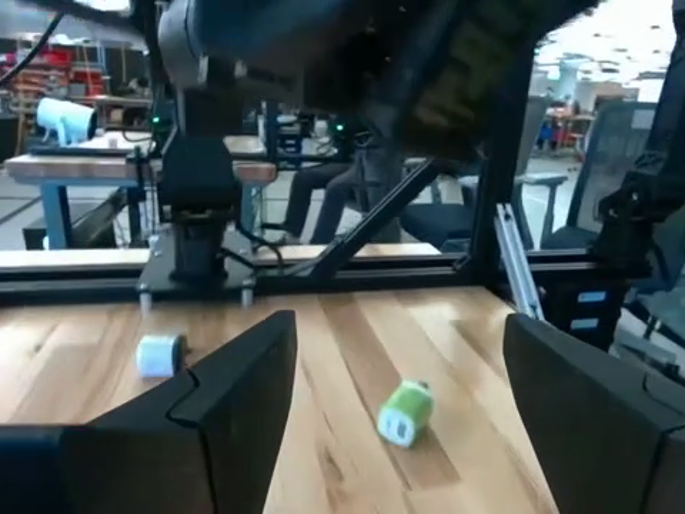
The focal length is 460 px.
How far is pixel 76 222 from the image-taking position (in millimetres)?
1693

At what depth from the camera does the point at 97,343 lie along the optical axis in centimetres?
44.3

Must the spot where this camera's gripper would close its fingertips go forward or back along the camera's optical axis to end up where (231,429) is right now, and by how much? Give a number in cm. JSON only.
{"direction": "back", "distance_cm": 4.1}

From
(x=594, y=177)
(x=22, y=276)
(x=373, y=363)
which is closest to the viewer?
(x=373, y=363)

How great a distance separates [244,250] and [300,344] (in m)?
0.201

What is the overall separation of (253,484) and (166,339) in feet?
1.160

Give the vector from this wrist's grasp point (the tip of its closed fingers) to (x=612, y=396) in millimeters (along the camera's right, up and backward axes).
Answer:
(26, 0, 43)

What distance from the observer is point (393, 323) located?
1.700 feet

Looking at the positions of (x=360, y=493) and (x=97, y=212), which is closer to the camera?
(x=360, y=493)

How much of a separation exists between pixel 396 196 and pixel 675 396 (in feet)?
1.772

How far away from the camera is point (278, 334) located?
0.092 m

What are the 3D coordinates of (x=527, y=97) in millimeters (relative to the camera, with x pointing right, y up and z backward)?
(227, 195, -558)

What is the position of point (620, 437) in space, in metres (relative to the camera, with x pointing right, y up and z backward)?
(0.040, -0.026, -0.065)

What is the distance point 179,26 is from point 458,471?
0.306 metres

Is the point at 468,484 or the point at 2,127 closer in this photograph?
the point at 468,484

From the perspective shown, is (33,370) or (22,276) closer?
(33,370)

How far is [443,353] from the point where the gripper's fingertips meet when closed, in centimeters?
36.8

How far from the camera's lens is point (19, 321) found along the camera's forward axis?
1.557ft

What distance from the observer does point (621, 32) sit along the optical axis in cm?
306.7

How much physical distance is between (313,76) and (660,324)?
106.45 inches

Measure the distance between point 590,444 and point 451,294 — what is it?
0.548 metres

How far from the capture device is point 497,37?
13.2 centimetres

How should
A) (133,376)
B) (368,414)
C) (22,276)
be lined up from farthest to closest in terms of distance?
(22,276)
(133,376)
(368,414)

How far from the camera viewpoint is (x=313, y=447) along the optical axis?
1.059ft

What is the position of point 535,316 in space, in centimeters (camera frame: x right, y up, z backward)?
(23.1, -7.1, -54.1)

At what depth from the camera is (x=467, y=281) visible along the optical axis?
2.094 ft

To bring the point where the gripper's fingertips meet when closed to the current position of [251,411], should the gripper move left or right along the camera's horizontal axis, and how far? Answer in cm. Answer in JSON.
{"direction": "left", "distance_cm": 2.9}
